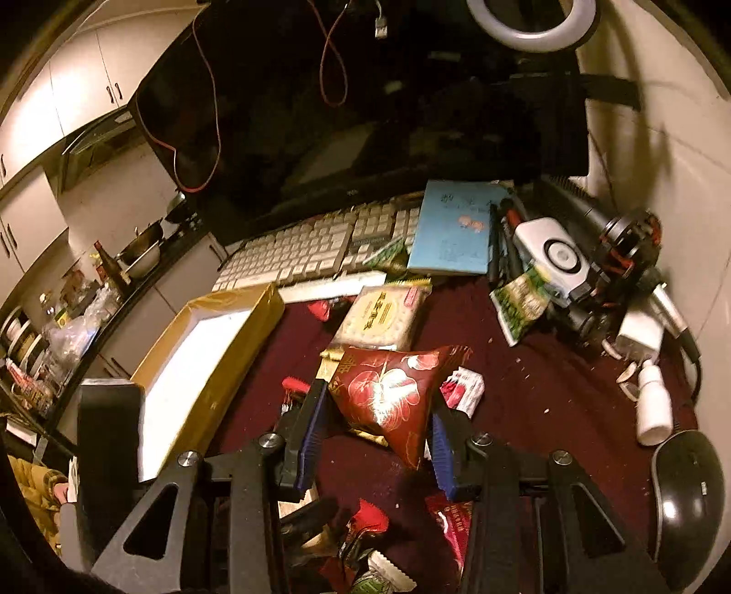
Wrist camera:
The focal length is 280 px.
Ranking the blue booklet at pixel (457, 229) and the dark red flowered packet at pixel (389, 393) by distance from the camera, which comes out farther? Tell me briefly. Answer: the blue booklet
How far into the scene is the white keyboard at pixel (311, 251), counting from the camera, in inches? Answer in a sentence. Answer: It's 15.8 inches away.
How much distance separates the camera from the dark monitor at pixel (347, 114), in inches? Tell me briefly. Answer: 12.2 inches.
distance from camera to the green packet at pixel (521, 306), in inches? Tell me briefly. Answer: 7.9 inches, roughly.
